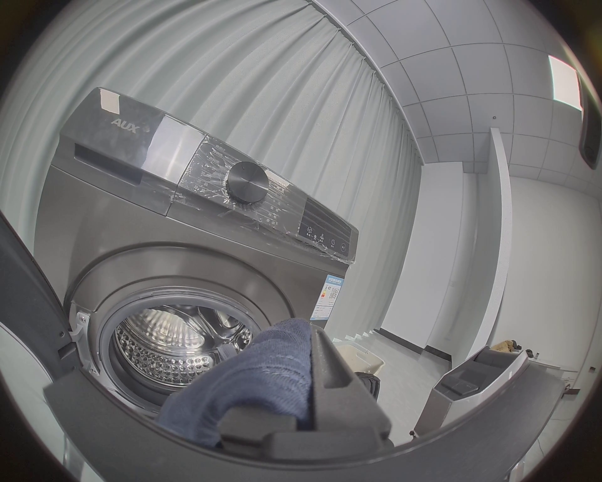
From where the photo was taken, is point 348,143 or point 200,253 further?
point 348,143

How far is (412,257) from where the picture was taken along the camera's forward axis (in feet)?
6.769

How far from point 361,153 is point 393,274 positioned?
158.2cm

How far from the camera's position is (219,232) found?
0.204 m

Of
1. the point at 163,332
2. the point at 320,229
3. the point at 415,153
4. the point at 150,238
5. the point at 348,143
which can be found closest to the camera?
the point at 150,238

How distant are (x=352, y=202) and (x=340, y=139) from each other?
48.0 centimetres

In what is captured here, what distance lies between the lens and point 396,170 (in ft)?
5.374

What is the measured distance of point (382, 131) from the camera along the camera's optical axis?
1386mm

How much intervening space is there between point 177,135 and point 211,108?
2.152 ft

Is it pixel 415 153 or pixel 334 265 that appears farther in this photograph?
pixel 415 153

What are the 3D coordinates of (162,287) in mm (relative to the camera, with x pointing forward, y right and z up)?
(177, -189, -66)

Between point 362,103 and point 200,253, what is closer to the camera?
point 200,253

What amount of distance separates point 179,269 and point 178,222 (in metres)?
0.066

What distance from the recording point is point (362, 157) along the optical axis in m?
1.213

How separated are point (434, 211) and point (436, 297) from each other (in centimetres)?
125.5

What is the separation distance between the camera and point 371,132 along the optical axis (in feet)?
4.158

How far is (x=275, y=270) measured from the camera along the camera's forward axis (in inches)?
10.48

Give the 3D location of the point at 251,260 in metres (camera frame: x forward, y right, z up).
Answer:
(0.239, -0.074, -0.030)

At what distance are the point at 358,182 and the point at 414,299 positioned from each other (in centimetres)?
179.8

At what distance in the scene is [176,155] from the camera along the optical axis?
155mm

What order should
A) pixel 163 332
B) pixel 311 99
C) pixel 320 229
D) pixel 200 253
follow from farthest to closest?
pixel 311 99
pixel 163 332
pixel 320 229
pixel 200 253

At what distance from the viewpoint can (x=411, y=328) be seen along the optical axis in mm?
1760

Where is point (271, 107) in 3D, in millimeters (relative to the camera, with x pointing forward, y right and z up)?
(711, -153, 704)
